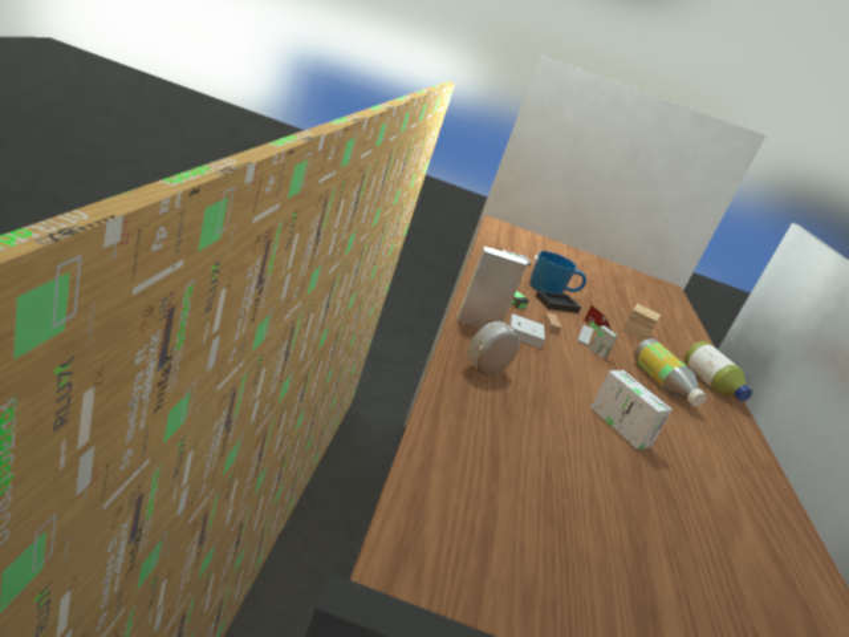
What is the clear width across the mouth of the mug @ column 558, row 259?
8.8 centimeters
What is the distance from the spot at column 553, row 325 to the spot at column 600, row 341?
9.4 centimeters
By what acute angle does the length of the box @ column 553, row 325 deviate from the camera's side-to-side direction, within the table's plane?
89°
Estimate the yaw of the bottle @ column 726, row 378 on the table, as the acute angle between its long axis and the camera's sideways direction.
71°
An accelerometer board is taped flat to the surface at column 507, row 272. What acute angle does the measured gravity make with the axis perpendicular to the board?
90°
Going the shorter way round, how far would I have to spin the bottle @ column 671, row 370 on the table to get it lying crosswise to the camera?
71°
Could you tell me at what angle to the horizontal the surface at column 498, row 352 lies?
90°
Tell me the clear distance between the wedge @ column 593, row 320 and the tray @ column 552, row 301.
2.9 centimeters
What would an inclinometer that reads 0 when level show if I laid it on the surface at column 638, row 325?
90°
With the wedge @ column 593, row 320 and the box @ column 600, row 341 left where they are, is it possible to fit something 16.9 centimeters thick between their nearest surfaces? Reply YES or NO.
NO
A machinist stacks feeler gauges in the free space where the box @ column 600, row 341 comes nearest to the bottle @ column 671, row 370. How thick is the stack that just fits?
5.4 centimeters
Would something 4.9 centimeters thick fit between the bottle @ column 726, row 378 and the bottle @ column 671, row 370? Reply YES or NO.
YES
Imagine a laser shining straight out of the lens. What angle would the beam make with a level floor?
24°
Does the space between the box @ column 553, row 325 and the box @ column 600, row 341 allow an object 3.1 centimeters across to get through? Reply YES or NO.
YES
